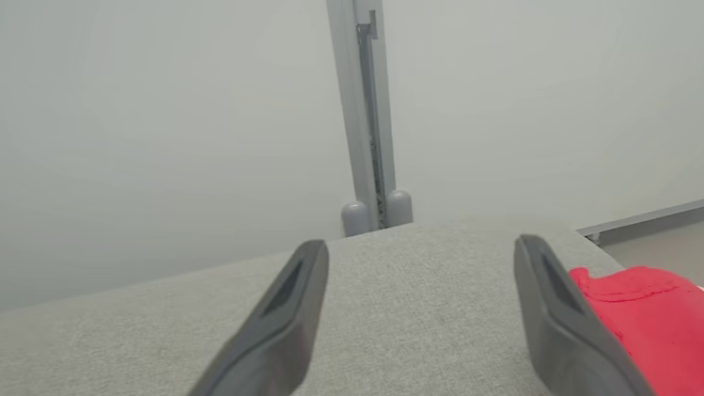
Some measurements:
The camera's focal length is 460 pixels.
- pixel (167, 219) depth from viewpoint: 67.5 cm
- pixel (575, 336) depth from viewpoint: 7.3 cm
- Euclidean distance pixel (28, 242) to pixel (665, 26): 94.6 cm
